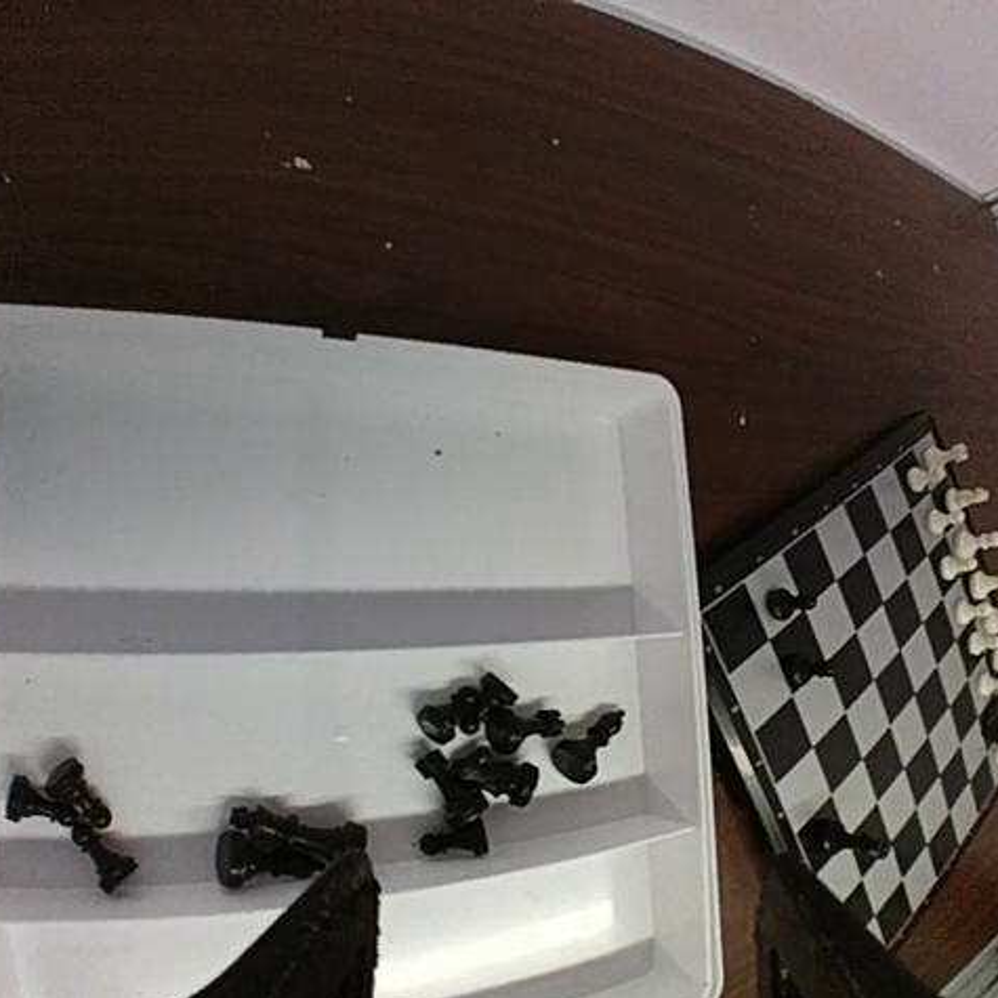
Input: Does the small black-and-white checkered board located at (872, 746) appear on the left or right relative to the tool tip?
Output: right
Input: tool tip to the white partitioned plastic tray located at (200, 547), distance please
[centimeters] Just the number.
Output: 18.5
Input: How much do the fingers need to go left or right to get in line with the black pawn located at (574, 755)? [centimeters]
Output: right 0.2
Input: How far ahead, along the approach direction, is the black pawn located at (574, 755) from the gripper fingers? [centimeters] Just the number.
Output: 14.3
Input: if the hand moves 10cm straight ahead, does it still fall short of the small black-and-white checkered board located at (872, 746)
Output: Yes
